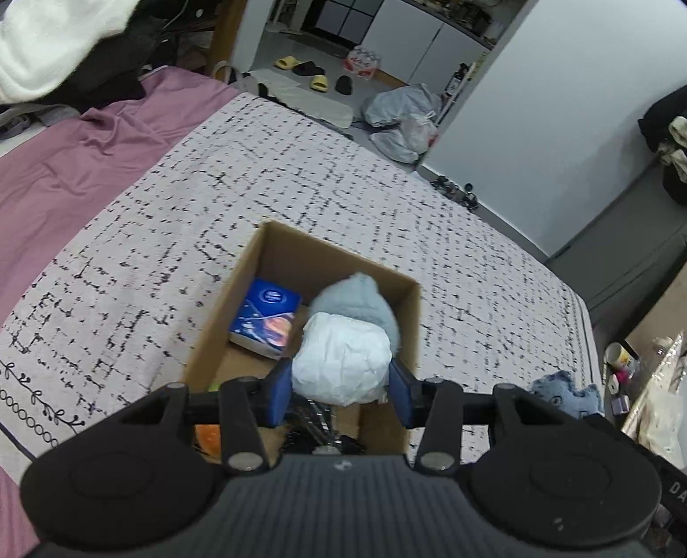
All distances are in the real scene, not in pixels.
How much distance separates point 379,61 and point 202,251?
8.056 feet

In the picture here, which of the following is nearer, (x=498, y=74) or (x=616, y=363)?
(x=616, y=363)

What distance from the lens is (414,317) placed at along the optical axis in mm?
267

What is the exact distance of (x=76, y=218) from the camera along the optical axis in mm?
294

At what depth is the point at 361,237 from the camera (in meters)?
0.447

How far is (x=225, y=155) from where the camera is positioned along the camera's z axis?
437mm

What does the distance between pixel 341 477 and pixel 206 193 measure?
39.2 cm

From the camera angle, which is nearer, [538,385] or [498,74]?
[538,385]

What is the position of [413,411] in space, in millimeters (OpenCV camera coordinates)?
(23, 43, 99)

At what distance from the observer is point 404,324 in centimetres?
27.9

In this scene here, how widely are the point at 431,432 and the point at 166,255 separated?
312 mm

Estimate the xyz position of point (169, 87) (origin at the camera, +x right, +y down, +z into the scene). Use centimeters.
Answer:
(-33.5, -37.4, 48.9)

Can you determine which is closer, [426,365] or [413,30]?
[426,365]

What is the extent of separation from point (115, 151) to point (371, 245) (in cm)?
41.0

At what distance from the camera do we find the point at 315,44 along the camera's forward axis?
7.476 feet

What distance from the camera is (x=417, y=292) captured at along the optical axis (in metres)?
0.281

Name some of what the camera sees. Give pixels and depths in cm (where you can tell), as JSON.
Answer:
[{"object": "purple sheet", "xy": [60, 170]}, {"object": "patterned bedspread", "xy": [170, 258], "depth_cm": 29.8}, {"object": "open cardboard box", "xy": [275, 258], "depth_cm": 29.9}, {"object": "blue packet", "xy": [265, 317], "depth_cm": 28.5}]

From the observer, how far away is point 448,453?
6.1 centimetres
